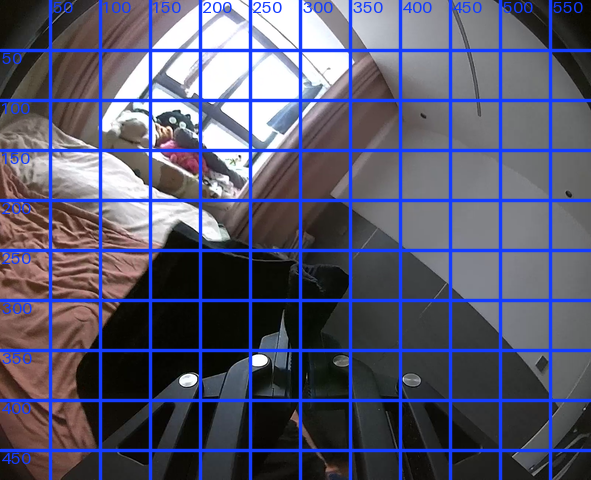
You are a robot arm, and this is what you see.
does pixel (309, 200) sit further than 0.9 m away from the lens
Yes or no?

Yes.

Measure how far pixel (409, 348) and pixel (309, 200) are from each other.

Roughly 1.42 m.

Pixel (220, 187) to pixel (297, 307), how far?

Roughly 1.66 m.

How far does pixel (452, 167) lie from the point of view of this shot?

Roughly 1.48 m.

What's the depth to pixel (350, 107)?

Roughly 1.51 m.

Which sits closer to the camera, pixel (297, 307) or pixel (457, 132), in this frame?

Pixel (297, 307).

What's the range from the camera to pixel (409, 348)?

Roughly 1.33 m.

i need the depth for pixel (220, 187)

Roughly 1.56 m.

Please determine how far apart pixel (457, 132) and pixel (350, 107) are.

Roughly 0.93 m.

